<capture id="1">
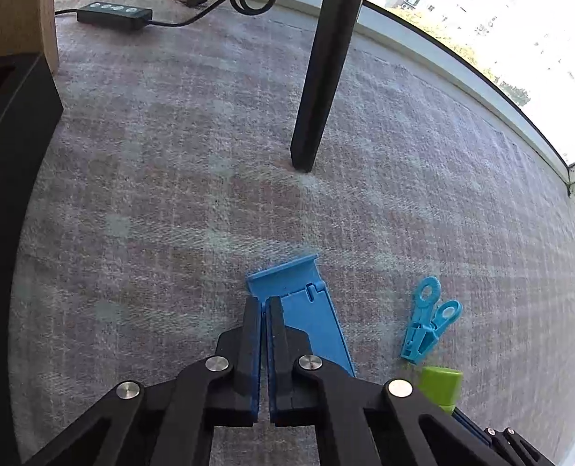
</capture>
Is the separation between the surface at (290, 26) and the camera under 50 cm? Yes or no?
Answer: yes
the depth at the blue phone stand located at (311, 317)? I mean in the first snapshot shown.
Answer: around 13.3 cm
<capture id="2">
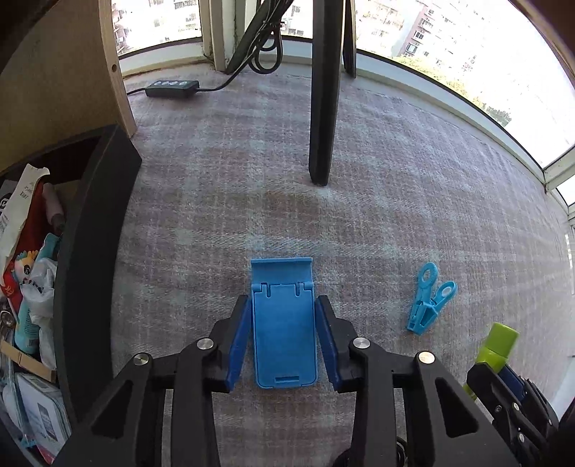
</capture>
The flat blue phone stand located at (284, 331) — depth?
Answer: around 11.7 cm
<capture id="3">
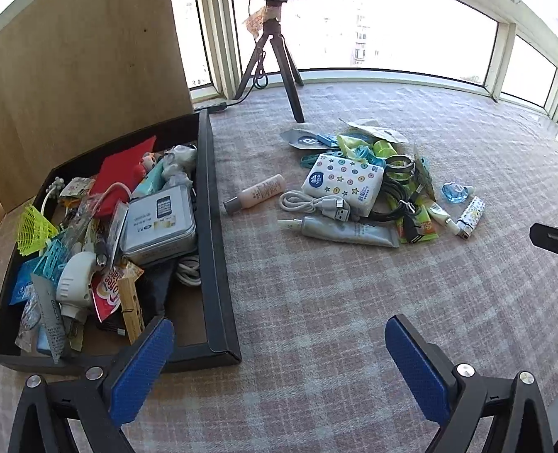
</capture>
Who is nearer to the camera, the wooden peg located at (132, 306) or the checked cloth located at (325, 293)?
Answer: the wooden peg
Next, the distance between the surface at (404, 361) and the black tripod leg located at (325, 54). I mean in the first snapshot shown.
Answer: around 17.2 cm
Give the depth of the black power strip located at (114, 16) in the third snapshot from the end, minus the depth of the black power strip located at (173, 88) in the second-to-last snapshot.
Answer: -2.5 cm
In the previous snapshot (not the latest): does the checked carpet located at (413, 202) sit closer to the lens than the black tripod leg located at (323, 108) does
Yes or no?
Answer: no
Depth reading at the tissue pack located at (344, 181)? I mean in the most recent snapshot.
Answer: around 24.8 cm
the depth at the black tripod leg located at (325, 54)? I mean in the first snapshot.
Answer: around 11.6 cm
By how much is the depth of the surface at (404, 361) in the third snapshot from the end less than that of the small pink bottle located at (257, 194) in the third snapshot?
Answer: 12.0 cm
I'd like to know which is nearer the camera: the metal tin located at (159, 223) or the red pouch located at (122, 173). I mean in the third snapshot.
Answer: the metal tin
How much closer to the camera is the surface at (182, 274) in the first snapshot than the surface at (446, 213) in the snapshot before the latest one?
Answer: 4.5 cm
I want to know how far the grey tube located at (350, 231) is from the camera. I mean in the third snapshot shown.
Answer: around 24.1 cm
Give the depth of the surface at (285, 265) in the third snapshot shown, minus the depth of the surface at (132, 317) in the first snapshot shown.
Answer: 12.5 cm
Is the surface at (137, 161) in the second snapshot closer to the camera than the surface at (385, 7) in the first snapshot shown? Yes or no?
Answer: yes
